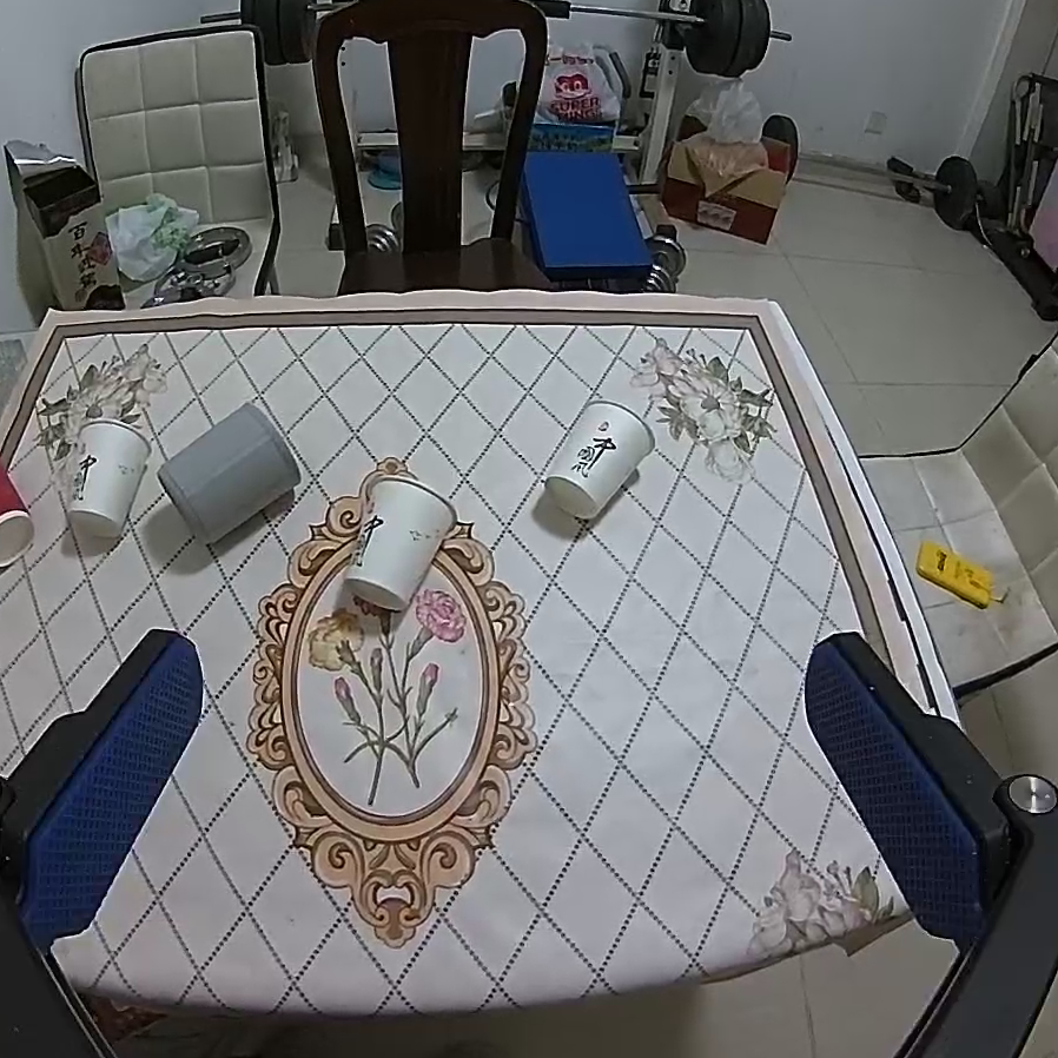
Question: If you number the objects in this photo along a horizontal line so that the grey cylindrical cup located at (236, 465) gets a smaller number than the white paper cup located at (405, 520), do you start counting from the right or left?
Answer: left

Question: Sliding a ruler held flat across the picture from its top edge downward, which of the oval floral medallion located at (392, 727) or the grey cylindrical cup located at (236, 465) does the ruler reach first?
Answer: the grey cylindrical cup

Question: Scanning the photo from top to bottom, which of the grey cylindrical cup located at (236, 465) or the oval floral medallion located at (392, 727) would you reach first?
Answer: the grey cylindrical cup

